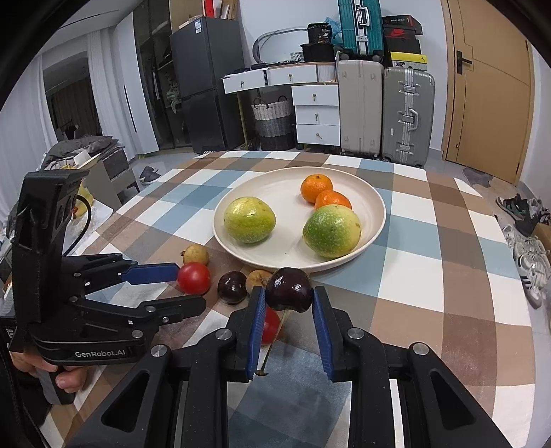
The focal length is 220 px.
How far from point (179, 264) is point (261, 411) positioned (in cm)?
17.8

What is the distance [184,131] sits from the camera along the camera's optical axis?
2.217m

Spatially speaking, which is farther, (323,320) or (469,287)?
(469,287)

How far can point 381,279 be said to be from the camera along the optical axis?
0.176 metres

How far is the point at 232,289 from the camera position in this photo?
6.66 inches

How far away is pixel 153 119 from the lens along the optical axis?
2308mm

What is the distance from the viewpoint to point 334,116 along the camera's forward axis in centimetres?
137.9

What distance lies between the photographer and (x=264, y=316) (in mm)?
107

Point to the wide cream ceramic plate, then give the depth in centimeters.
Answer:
[379,222], 20.5 centimeters

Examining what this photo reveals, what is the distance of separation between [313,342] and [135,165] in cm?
341.8

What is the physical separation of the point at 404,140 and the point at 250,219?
142.1cm

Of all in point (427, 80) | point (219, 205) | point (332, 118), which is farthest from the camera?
point (332, 118)

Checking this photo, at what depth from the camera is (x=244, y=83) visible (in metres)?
1.454

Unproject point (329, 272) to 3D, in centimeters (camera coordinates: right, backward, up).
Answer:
(5.0, -19.2, -4.4)

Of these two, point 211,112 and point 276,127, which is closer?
point 276,127

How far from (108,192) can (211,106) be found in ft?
3.969

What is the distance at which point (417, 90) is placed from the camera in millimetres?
937

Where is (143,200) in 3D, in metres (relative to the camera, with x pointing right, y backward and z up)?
(-0.276, -0.393, 0.053)
